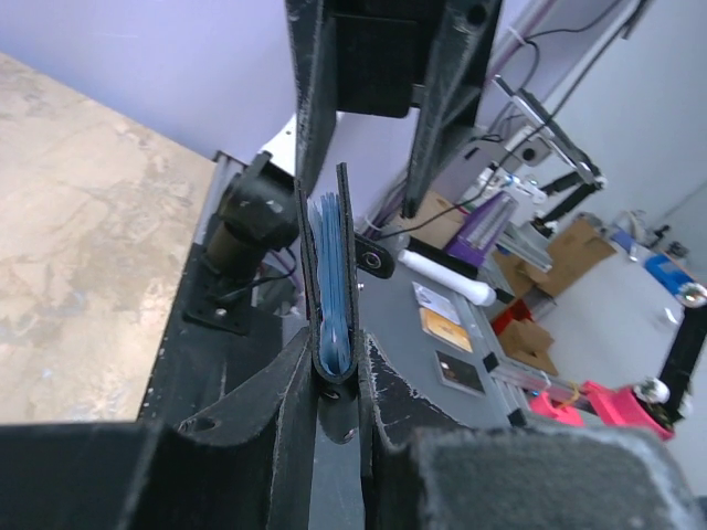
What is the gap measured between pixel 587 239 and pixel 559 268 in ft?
0.808

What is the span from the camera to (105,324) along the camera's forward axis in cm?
38.0

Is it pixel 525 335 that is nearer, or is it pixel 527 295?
pixel 525 335

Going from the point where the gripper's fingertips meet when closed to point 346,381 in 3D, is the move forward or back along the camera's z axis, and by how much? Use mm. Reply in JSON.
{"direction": "back", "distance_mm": 32}

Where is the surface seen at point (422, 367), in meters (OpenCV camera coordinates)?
(0.089, 0.141, 0.616)

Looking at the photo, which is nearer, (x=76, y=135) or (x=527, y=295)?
(x=76, y=135)

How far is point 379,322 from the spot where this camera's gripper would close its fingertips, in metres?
0.493

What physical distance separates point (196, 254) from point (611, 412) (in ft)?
2.533

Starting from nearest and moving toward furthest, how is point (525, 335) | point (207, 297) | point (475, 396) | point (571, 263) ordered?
point (207, 297) < point (475, 396) < point (525, 335) < point (571, 263)

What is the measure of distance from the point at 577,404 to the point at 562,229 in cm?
213.9

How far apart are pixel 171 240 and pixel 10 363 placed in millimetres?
226

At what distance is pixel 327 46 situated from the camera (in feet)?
0.605

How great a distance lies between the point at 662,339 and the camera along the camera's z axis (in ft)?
7.303

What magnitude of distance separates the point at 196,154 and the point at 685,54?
101.00 inches

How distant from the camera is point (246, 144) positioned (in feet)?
2.395

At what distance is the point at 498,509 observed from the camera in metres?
0.029

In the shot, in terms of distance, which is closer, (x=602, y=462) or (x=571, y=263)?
(x=602, y=462)

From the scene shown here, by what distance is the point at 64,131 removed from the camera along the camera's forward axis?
1.762 feet

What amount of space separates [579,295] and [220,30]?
2663mm

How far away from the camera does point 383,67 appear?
8.33 inches

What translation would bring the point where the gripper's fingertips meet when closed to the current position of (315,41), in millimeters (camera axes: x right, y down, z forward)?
(-11, -118, 29)

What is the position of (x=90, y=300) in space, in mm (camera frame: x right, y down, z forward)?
(-245, 29, 387)

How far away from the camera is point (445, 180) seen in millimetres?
861

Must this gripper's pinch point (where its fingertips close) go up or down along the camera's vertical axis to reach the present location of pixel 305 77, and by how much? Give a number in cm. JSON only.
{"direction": "up", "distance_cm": 10.3}

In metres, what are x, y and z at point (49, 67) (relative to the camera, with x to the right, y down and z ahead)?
(-0.448, -0.289, 0.612)

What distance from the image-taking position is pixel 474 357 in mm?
722

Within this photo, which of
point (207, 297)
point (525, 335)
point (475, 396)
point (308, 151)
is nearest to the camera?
point (308, 151)
